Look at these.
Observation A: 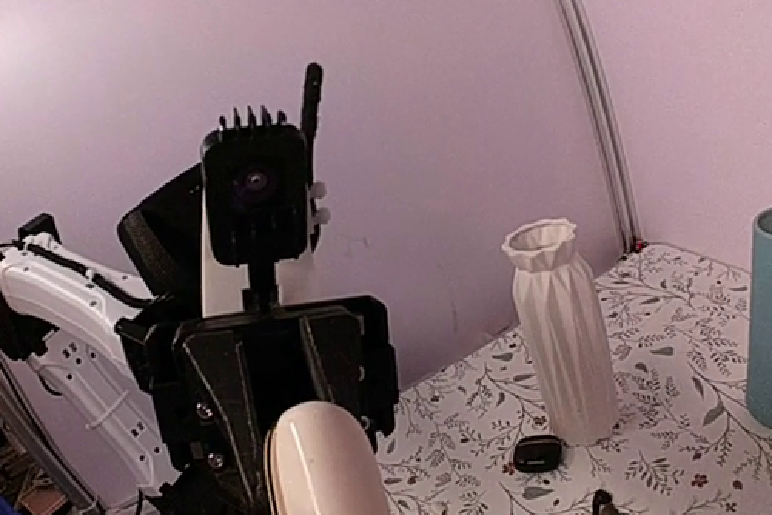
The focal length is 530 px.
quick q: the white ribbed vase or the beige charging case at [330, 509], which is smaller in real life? beige charging case
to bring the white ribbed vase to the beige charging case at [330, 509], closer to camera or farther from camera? closer
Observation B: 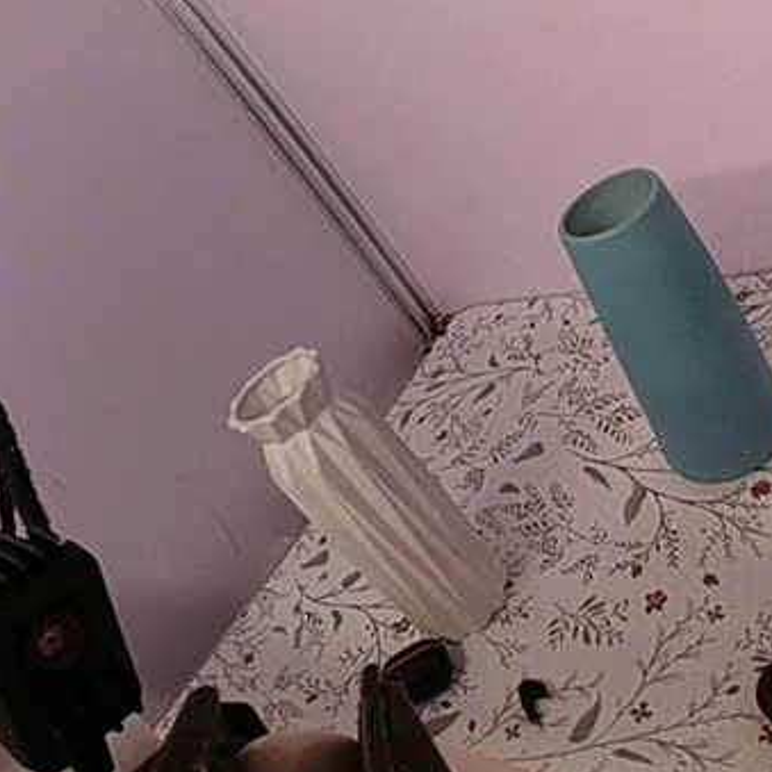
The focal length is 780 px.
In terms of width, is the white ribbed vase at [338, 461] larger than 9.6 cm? Nope.
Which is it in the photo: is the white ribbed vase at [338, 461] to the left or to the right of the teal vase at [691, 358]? left
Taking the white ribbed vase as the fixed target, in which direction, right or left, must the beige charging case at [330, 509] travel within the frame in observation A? right
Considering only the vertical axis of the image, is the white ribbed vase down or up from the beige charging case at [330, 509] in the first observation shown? up
